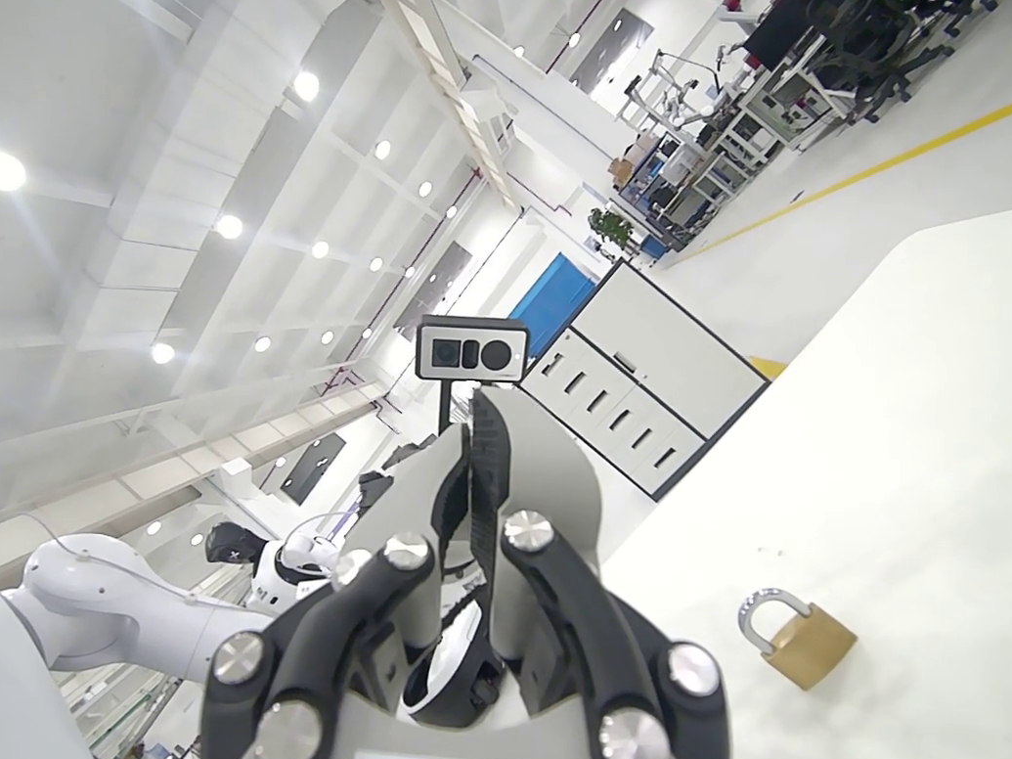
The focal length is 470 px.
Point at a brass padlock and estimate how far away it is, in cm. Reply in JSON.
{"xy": [807, 648], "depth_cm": 25.4}
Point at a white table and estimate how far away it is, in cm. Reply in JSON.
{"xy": [889, 401], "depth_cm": 35.1}
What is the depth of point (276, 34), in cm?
345.7
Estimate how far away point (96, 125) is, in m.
3.108
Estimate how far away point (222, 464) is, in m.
6.119
